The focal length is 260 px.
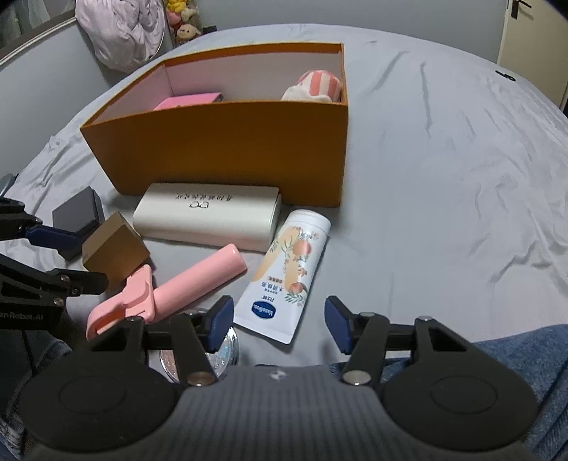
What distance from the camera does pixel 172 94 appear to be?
378mm

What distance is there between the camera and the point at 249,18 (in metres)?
1.416

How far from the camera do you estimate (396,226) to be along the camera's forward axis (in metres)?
0.241

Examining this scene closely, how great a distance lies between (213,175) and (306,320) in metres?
0.162

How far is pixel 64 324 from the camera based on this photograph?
7.95 inches

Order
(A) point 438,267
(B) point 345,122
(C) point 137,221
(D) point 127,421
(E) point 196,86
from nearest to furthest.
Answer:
(D) point 127,421
(B) point 345,122
(A) point 438,267
(C) point 137,221
(E) point 196,86

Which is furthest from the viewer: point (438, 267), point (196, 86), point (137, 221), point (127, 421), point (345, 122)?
point (196, 86)

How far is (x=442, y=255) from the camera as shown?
21.7cm

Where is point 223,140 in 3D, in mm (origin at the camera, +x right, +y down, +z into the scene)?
(-50, -87, 213)

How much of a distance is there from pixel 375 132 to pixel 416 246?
190 mm

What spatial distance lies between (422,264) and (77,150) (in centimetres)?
59.9

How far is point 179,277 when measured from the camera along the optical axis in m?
0.212

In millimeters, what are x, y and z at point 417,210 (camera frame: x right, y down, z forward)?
(141, -31, 249)

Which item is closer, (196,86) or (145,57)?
(196,86)

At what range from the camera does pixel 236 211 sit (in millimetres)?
236

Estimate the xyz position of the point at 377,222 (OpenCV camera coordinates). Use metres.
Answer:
(0.093, -0.017, 0.244)

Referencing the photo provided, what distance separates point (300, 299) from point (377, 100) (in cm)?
37.9

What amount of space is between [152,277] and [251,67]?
315mm

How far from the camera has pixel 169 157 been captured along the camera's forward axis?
23.8cm

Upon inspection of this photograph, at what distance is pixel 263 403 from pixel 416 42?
3.917 feet

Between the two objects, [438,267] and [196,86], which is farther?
[196,86]

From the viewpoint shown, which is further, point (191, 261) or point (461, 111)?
point (461, 111)

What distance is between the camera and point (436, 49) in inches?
26.32
